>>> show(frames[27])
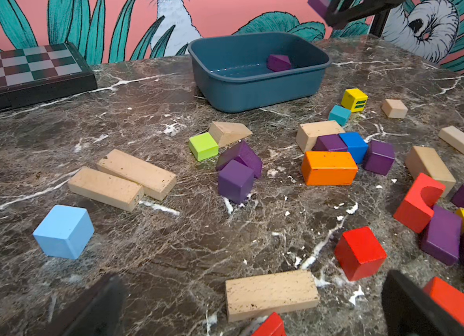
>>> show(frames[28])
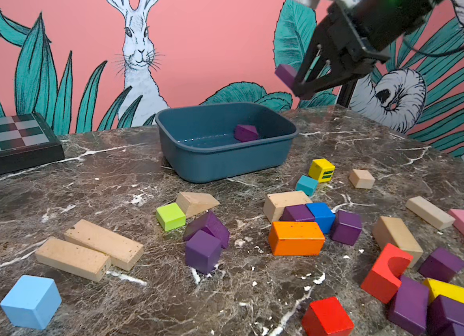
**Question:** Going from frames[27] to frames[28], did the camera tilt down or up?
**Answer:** up

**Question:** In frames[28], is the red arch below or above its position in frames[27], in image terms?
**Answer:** below

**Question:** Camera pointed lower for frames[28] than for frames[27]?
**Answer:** no

